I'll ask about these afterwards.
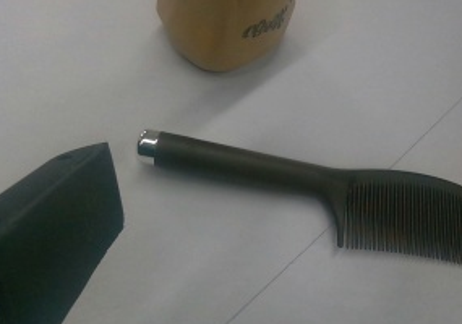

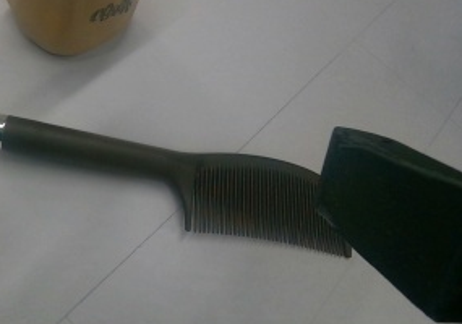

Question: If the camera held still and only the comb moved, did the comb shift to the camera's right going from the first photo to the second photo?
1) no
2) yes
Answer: 1

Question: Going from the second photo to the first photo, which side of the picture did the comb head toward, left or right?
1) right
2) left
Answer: 1

